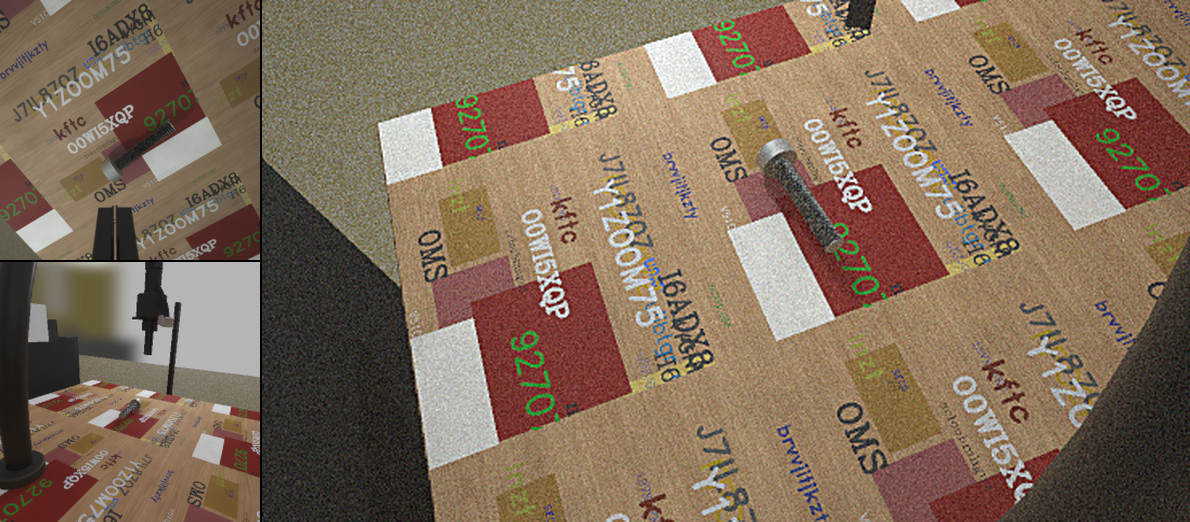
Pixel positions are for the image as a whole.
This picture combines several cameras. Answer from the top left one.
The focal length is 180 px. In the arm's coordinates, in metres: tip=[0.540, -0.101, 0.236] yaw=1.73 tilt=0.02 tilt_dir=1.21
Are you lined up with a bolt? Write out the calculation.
Bolt: at (117, 165)
Spot straight below the gripper: (112, 132)
Offset right in the picture ~ 0.008 m
Offset up in the picture ~ -0.047 m
Picture right, in the arm's axes = (cos(yaw), sin(yaw)) = (cos(1.73), sin(1.73)) = (-0.159, 0.987)
Picture up, in the arm's axes = (-sin(yaw), cos(yaw)) = (-0.987, -0.159)
Move = offset right * picture right + offset up * picture up = 0.008 * (-0.159, 0.987) + (-0.047) * (-0.987, -0.159) = (0.045, 0.015) m
Goal = tip + move = (0.540, -0.101) + (0.045, 0.015) = (0.585, -0.086) m
Distance to move = sqrt(0.045**2 + 0.015**2) = 0.047 m
Lined up (within 0.02 m)? 0.047 >= 0.02, so no
